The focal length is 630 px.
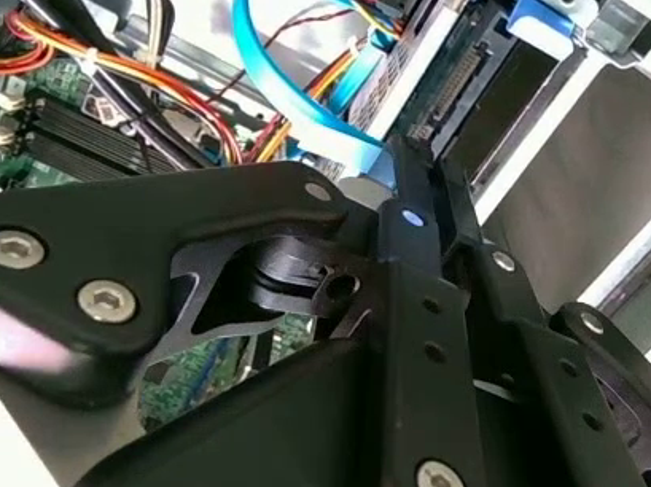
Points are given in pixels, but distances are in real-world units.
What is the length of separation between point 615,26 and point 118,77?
0.18 meters

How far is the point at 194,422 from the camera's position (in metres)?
0.07

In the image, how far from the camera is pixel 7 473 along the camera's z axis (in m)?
0.07

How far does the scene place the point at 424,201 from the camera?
133mm

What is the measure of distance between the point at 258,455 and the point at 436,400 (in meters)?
0.02

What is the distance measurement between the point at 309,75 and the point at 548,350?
0.26 meters

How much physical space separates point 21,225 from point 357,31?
0.859ft

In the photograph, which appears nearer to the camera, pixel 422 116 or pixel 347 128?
pixel 347 128

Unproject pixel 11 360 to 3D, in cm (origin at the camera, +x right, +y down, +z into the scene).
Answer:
(-3.3, 1.2, 7.0)

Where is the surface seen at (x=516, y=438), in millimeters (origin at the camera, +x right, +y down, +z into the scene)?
(26, 27, 85)

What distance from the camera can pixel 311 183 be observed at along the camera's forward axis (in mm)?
116

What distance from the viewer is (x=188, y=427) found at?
68mm

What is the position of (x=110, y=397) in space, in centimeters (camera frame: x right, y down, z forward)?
(-2.4, 1.7, 7.3)

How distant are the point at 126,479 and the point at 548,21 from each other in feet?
0.45

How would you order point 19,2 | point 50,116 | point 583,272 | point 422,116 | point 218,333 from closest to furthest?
point 218,333
point 422,116
point 583,272
point 19,2
point 50,116

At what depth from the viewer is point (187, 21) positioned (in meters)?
0.32

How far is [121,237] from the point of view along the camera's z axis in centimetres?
8.3

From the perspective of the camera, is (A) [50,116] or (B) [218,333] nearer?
(B) [218,333]

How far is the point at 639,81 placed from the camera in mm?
241

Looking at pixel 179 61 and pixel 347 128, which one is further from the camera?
pixel 179 61

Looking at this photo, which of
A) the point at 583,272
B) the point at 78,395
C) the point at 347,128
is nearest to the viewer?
the point at 78,395

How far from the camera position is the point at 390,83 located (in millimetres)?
188

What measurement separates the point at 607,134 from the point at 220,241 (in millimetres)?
210
